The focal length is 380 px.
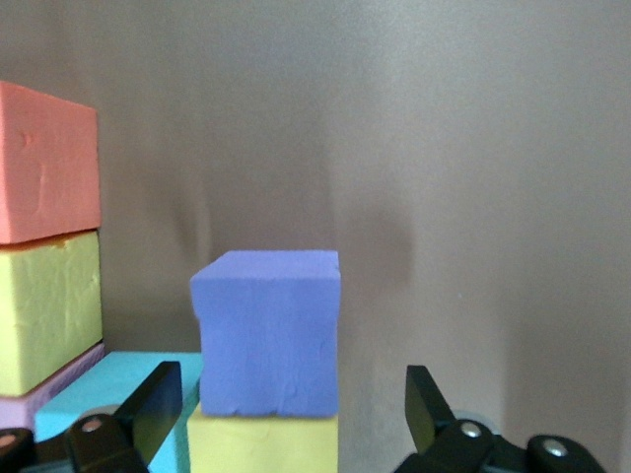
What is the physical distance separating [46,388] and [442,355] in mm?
194

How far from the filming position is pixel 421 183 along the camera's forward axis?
0.640 feet

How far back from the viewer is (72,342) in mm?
187

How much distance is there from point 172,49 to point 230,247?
0.339 feet

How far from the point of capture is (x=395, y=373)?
21.1 centimetres

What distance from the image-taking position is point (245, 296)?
0.466ft

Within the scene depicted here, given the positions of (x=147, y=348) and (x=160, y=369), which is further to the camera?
(x=147, y=348)

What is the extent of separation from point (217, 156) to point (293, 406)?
0.126 metres

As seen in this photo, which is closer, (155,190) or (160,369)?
(160,369)

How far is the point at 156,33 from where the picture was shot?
18.8 cm

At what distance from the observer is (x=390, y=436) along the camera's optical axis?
0.715 ft

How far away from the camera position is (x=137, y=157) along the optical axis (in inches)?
7.79

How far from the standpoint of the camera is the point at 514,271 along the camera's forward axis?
0.659ft

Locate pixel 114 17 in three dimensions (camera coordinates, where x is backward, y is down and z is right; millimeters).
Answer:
(-187, -110, -101)

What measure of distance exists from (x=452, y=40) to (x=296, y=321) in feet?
0.500

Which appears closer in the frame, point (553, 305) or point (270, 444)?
point (270, 444)

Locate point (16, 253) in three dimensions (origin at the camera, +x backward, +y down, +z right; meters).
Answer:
(-0.149, 0.005, -0.119)
